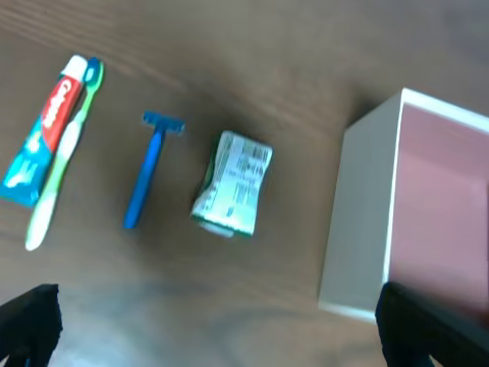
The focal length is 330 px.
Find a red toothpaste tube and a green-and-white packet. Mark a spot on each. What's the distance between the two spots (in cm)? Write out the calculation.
Red toothpaste tube: pixel (20, 187), depth ≈ 28.4 cm
Green-and-white packet: pixel (224, 210), depth ≈ 28.8 cm
Offset in the image plane ≈ 17.7 cm
Depth offset = 28.8 − 28.4 = 0.4 cm
Straight-line distance = √(offset in the image plane² + depth offset²) = √(17.7² + 0.4²) = 17.7 cm
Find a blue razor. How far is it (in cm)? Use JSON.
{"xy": [167, 123], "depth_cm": 33.2}
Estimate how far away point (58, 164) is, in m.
0.30
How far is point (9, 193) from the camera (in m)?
0.28
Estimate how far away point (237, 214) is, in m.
0.29
